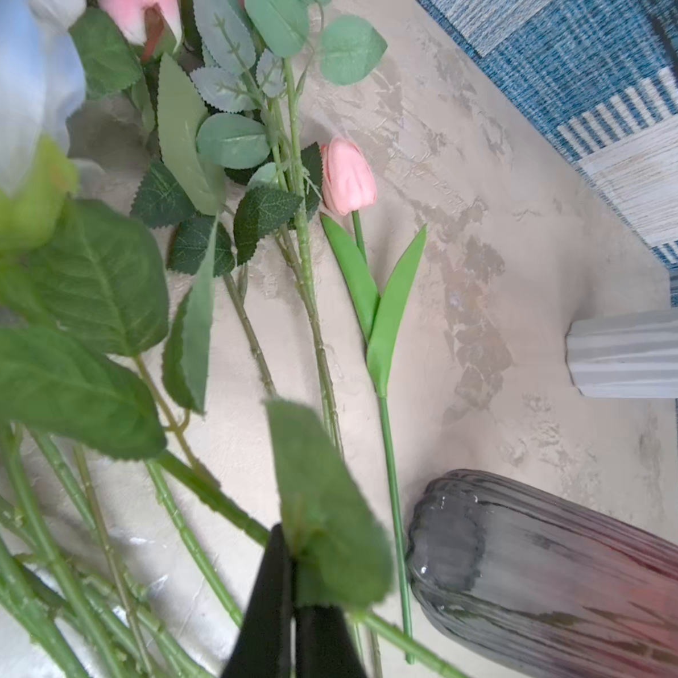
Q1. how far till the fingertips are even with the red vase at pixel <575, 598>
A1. 49 mm

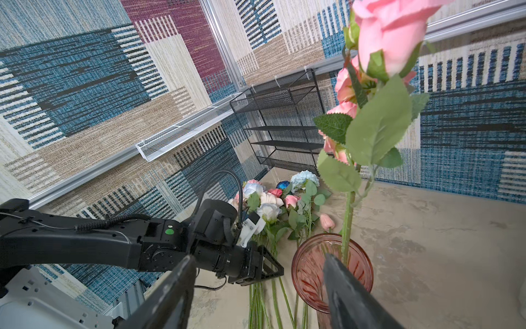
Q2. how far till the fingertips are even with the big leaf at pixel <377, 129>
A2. 95 mm

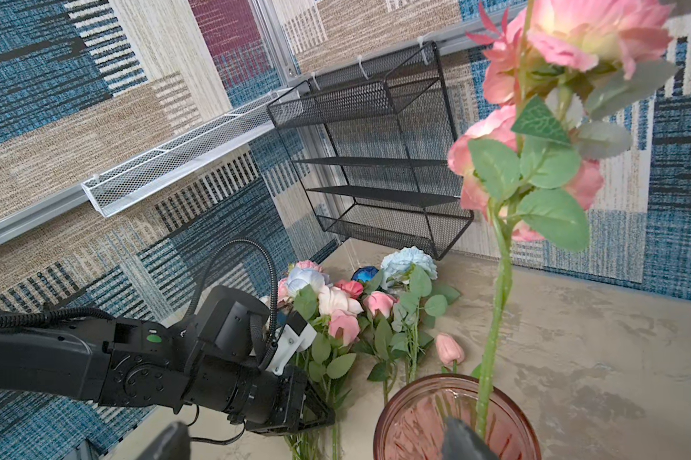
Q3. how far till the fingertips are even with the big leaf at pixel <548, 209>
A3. 99 mm

